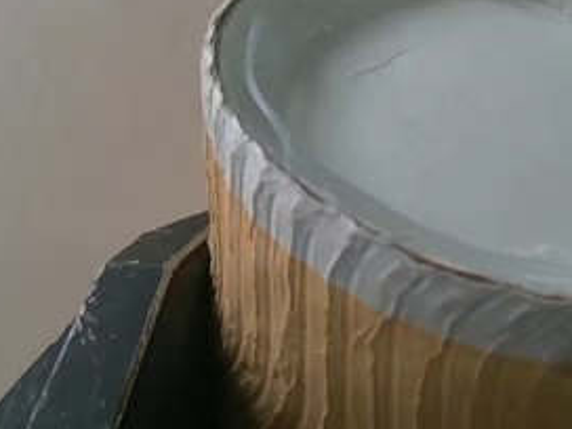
Along the camera's viewing axis, the surface at (x=339, y=192) is 6.2cm out.
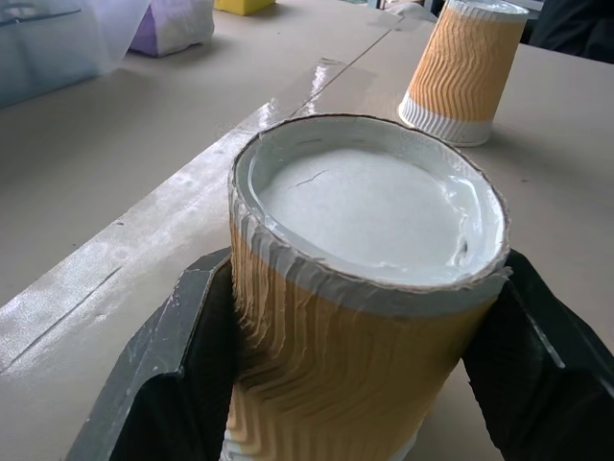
Along the camera's viewing axis, the surface at (x=170, y=299) is 7.2cm out.
